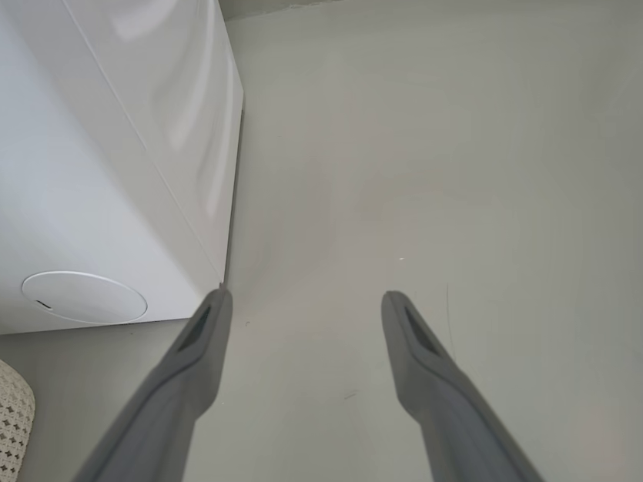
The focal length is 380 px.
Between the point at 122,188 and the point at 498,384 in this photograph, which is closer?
the point at 122,188

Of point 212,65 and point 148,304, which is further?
point 212,65

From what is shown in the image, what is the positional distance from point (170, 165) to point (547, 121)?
1.561 ft

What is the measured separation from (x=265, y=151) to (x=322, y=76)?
19.3 centimetres

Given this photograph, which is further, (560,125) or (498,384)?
(560,125)

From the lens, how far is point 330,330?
370 mm

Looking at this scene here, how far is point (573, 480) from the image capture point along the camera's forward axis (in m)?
0.284

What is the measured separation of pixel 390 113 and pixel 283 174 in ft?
0.599

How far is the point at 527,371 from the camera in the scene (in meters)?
0.331

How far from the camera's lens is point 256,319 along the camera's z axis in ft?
1.263

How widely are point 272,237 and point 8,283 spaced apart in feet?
0.846

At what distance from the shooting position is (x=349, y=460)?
303 mm

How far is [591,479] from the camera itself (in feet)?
0.928

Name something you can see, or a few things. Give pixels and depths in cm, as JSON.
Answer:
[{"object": "round cap", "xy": [84, 296], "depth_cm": 32.0}]

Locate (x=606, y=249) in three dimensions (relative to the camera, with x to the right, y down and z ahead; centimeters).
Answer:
(28.3, 0.8, 38.9)

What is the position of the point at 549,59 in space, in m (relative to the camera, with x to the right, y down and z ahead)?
(0.344, -0.274, 0.581)

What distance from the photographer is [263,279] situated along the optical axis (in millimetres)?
413

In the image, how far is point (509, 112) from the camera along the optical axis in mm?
524
